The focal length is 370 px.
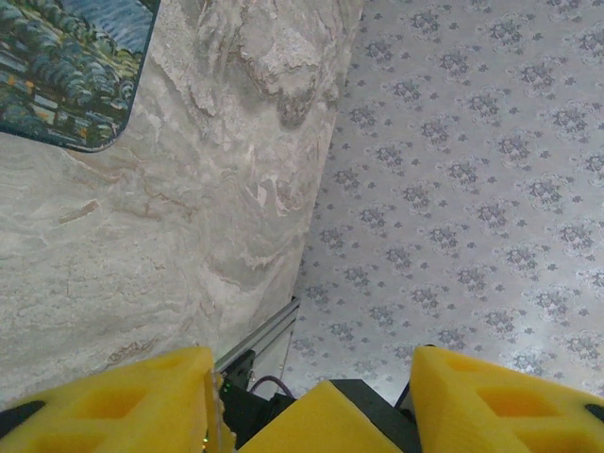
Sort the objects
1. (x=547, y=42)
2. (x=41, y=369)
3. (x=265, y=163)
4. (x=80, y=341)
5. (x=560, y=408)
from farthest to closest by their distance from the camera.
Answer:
(x=547, y=42) → (x=265, y=163) → (x=80, y=341) → (x=41, y=369) → (x=560, y=408)

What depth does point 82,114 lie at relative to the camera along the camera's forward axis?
106 millimetres

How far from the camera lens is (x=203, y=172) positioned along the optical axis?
0.303 metres

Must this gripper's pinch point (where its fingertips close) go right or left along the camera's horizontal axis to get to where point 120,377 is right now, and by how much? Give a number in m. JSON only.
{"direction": "left", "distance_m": 0.038}

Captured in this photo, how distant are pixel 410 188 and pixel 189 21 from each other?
0.502 metres

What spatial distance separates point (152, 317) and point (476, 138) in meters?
0.571

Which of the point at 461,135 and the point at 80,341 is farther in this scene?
the point at 461,135

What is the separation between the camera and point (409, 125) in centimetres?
65.2

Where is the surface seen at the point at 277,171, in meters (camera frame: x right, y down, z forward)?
(-0.035, -0.068, 0.450)

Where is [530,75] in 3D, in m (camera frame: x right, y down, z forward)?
(0.361, -0.243, 0.589)

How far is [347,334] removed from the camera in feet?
2.371

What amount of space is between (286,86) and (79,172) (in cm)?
26.3

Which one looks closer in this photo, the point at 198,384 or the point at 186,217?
the point at 198,384

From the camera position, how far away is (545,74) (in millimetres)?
583

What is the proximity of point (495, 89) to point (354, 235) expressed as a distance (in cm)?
34.3

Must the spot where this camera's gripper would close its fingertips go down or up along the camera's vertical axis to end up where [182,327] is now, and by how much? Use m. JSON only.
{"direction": "down", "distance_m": 0.057}

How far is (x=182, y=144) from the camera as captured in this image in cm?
26.8

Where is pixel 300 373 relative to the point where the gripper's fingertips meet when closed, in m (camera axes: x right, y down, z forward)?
(-0.014, 0.266, 0.667)

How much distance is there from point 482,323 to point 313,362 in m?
0.330

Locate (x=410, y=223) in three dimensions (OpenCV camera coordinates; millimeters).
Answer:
(187, -7, 668)

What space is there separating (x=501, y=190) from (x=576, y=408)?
0.633 m

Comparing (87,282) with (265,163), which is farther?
(265,163)

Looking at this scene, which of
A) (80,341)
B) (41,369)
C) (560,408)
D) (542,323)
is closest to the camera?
(560,408)

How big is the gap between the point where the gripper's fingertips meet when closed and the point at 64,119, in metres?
0.094

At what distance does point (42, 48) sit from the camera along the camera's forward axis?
91 mm

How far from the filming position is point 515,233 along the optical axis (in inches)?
24.39

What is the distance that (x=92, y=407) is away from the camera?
0.217 ft
